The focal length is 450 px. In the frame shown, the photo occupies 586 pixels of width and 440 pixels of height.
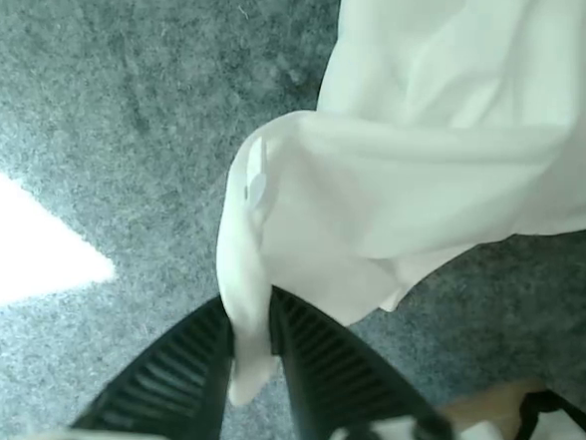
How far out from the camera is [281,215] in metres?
0.14

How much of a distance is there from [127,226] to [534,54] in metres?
0.16

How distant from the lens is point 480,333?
0.18m

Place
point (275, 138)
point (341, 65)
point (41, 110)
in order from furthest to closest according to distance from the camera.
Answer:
point (41, 110) → point (341, 65) → point (275, 138)

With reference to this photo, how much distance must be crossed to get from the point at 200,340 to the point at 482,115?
0.10m

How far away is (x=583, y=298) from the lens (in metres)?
0.17

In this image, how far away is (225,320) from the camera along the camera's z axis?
11.9 cm

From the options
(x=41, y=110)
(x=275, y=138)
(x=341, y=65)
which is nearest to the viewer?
(x=275, y=138)

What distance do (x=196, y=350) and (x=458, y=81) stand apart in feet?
0.34

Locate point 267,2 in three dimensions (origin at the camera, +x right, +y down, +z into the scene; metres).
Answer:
(-0.009, -0.075, 0.157)

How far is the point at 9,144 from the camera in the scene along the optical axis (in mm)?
180

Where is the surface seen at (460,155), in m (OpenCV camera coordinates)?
(0.048, -0.019, 0.131)

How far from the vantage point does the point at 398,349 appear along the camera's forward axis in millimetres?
184

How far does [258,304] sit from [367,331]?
72 mm

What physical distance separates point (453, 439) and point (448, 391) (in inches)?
4.80

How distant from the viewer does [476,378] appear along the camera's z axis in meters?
0.18

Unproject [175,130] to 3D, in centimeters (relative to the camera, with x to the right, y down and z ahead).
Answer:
(-4.5, -3.4, 17.2)

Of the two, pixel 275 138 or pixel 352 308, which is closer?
pixel 275 138

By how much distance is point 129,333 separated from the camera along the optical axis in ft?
0.65

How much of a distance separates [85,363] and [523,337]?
18.8cm

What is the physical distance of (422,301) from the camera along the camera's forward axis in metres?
0.18

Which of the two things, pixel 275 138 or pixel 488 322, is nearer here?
pixel 275 138

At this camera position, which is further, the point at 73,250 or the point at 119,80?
the point at 73,250
